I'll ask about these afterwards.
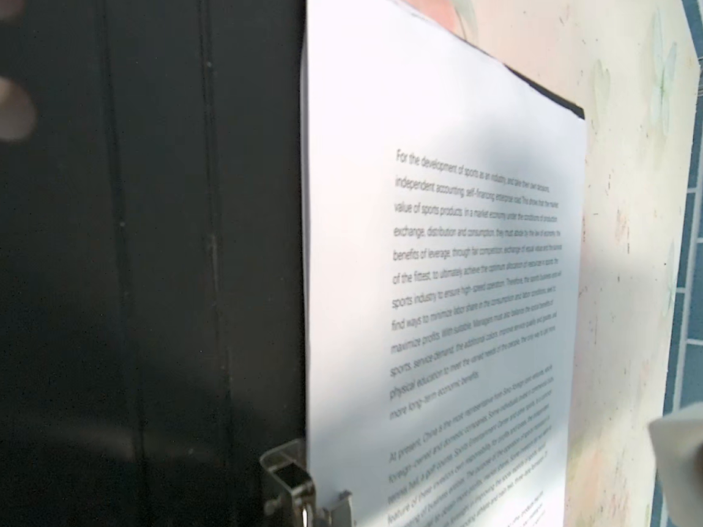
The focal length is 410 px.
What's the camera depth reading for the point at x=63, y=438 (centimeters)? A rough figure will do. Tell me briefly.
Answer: Close to 6 centimeters.
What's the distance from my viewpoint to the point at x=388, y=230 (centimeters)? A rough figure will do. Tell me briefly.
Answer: 12 centimeters or so.
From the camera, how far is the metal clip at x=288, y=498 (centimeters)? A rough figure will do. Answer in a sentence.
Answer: Its depth is about 8 centimeters.
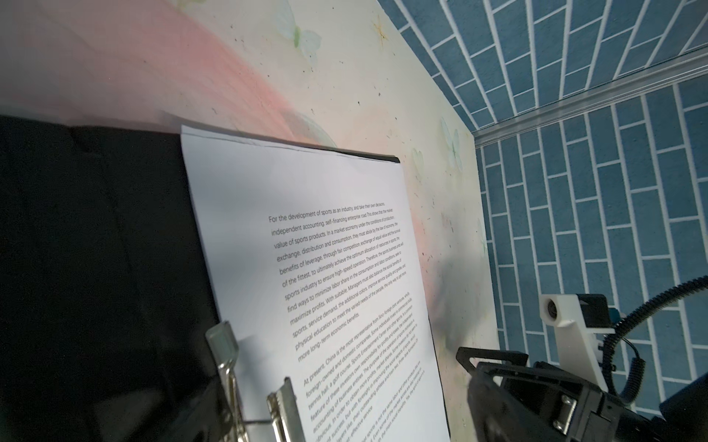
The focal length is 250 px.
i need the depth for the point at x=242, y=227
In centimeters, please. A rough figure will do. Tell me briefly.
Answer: Close to 12 centimeters.
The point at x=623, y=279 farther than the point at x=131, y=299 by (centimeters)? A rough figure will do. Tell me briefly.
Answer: Around 43 centimeters, I think.
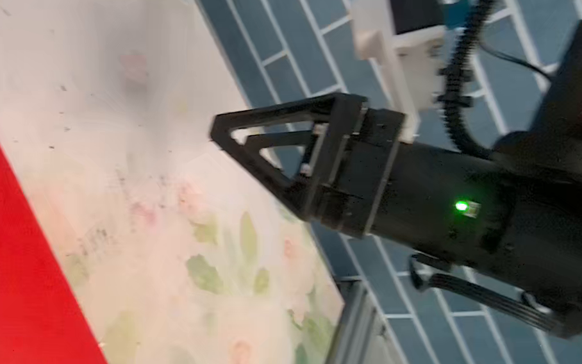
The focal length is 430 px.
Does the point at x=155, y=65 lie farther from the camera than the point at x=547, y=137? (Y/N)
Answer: Y
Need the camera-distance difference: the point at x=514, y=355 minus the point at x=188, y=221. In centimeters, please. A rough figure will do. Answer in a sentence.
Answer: That's about 27 centimeters.
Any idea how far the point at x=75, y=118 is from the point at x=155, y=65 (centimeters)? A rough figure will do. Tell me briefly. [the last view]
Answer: Best guess: 12 centimeters.
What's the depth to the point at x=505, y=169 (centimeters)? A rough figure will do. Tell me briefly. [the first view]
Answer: 18 centimeters, roughly.
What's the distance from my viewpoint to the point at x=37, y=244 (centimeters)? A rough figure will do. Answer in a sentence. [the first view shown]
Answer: That's 6 centimeters.
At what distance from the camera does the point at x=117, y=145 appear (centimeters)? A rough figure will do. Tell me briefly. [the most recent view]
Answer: Estimated at 33 centimeters.
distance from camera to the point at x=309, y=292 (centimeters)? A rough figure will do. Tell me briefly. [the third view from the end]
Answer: Estimated at 10 centimeters.
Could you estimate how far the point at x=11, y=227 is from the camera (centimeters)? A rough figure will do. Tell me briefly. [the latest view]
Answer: Looks like 22 centimeters.
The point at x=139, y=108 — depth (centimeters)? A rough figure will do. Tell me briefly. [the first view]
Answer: Roughly 7 centimeters.
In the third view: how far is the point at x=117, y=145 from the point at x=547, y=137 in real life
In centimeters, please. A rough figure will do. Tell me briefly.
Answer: Looks like 26 centimeters.
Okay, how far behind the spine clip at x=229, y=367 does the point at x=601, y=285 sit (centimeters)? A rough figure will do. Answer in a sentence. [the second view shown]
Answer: I'd say 43 centimeters.
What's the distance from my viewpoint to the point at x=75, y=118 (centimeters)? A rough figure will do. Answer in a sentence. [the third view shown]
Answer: That's 30 centimeters.
